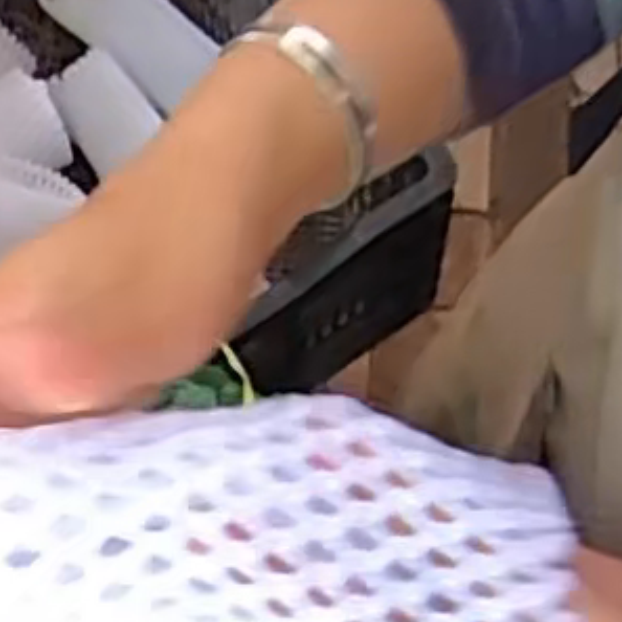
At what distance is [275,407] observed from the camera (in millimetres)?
272

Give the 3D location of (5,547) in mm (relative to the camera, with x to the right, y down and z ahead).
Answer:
(-60, 46, 250)

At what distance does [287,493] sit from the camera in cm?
25.6

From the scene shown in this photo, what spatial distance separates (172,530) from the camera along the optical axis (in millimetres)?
253

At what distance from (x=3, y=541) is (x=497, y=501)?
0.325 feet

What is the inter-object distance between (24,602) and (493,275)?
36.3 centimetres

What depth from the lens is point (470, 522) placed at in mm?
258

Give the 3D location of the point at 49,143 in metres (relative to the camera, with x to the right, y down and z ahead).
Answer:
(-0.190, -0.121, 0.938)

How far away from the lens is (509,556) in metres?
0.256

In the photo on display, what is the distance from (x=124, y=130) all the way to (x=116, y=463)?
2.423 feet

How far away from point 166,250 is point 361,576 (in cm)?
8.3

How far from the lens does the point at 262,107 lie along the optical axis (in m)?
0.315

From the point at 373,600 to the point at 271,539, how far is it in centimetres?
2.3

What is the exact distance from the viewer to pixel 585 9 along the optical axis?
37.4 centimetres

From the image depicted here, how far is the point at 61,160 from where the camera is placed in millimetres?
941

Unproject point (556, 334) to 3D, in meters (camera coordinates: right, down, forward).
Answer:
(0.090, 0.009, 0.480)

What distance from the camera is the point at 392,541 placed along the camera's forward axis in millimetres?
254
